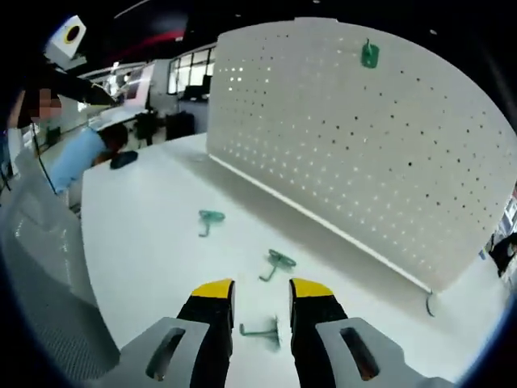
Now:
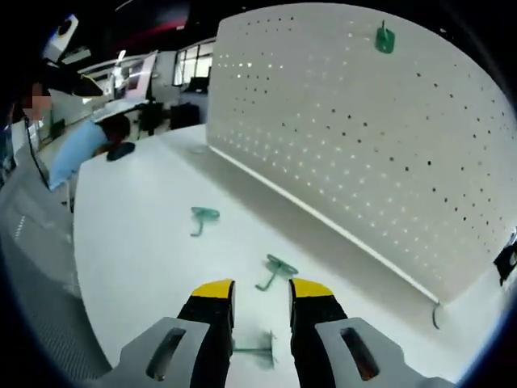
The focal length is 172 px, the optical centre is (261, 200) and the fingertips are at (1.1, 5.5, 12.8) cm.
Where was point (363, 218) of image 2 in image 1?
[353, 216]
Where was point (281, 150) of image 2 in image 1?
[277, 158]
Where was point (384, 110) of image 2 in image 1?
[369, 120]
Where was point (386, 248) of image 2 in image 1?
[376, 242]
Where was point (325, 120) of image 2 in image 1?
[316, 129]
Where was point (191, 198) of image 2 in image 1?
[194, 203]
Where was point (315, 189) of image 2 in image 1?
[309, 192]
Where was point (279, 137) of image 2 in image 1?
[275, 146]
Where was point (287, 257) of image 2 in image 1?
[286, 252]
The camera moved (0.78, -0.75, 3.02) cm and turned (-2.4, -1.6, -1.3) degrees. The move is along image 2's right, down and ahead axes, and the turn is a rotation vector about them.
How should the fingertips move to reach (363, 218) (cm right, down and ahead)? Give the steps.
In image 1: (353, 216)
Lens distortion: too large to triangulate
Depth ≈ 23.4 cm
Right of the camera ≈ 16.0 cm
Down from the camera ≈ 2.9 cm
From the fingertips = (right, down, depth) - fingertips = (16.0, 2.9, 23.4) - (1.1, 5.5, 12.8) = (14.9, -2.6, 10.6) cm
Between the fingers? no
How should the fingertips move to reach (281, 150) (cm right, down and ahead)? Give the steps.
In image 1: (277, 158)
Lens distortion: small
With the camera's turn undone = (277, 158) rotated by (2.4, 1.6, 1.3) degrees = (283, 151)
Parallax in x = 283 - 281 = 2 px, too small to triangulate
Depth ≈ 29.4 cm
Right of the camera ≈ 3.5 cm
Down from the camera ≈ -8.8 cm
From the fingertips = (right, down, depth) - fingertips = (3.5, -8.8, 29.4) - (1.1, 5.5, 12.8) = (2.4, -14.3, 16.6) cm
Between the fingers? no
